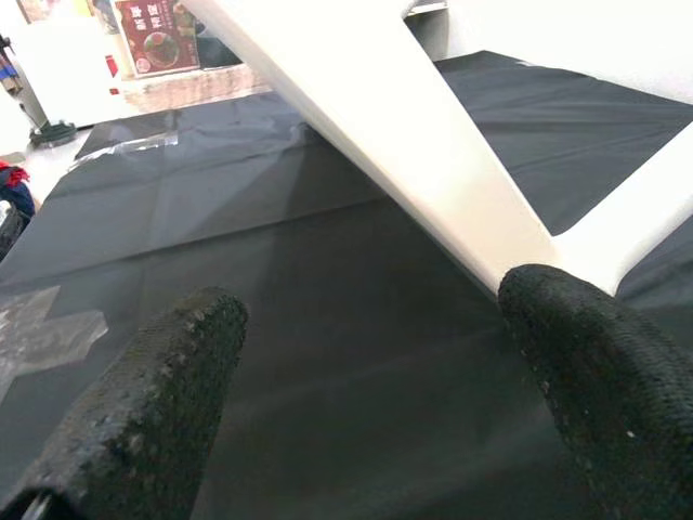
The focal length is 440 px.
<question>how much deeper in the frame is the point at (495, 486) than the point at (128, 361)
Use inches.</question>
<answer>5.2 in</answer>
